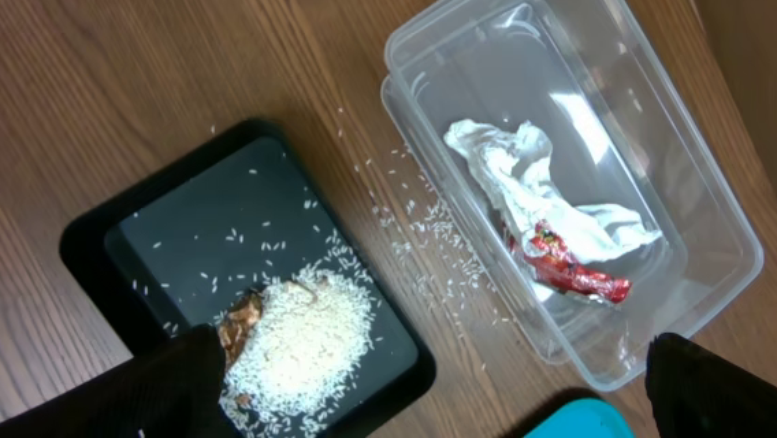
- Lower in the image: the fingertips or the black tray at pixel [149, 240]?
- the fingertips
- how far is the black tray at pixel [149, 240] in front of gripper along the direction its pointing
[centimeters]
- roughly 24.3 cm
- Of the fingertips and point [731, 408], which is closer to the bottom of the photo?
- point [731, 408]
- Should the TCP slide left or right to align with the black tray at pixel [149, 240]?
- left
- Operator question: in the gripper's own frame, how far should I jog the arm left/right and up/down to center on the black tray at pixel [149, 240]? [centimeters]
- left by 24.2 cm, down by 12.5 cm
